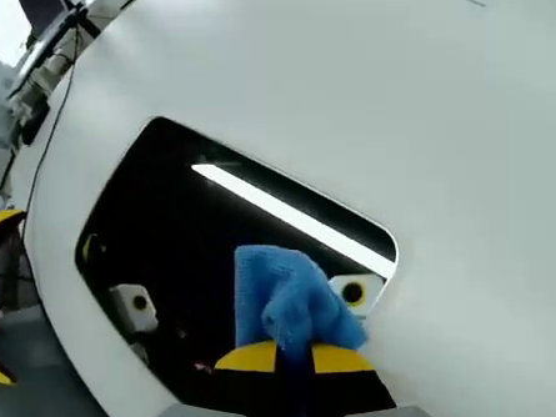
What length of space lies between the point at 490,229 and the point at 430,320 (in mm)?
65

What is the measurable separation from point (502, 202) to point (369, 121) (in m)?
0.10

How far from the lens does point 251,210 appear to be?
0.16 metres

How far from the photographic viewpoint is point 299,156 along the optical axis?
16.4 centimetres

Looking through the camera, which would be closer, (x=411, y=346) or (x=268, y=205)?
(x=411, y=346)

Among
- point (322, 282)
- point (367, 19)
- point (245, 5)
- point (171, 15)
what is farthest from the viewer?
point (171, 15)

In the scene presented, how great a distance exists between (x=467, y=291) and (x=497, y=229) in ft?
0.14

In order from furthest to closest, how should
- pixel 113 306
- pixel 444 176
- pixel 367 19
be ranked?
pixel 367 19
pixel 113 306
pixel 444 176

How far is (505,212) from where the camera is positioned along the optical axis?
0.383 ft

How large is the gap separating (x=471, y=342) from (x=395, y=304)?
5.4 cm

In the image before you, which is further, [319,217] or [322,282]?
[319,217]

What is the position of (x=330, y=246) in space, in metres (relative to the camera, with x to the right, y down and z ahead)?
(0.028, 0.020, 0.137)

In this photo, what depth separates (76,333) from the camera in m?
0.18

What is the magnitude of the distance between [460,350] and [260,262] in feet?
0.39

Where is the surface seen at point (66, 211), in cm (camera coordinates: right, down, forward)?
(-23.8, -0.1, 22.7)

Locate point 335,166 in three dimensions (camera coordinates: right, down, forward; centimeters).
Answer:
(3.4, -2.5, 15.5)

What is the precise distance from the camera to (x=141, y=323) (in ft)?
0.51

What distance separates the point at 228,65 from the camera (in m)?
0.21

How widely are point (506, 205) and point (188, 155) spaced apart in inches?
8.68

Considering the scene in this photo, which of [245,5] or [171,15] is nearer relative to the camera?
[245,5]

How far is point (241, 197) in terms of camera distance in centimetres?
16.0

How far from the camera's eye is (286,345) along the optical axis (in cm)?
9.4

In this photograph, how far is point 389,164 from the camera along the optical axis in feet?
0.48
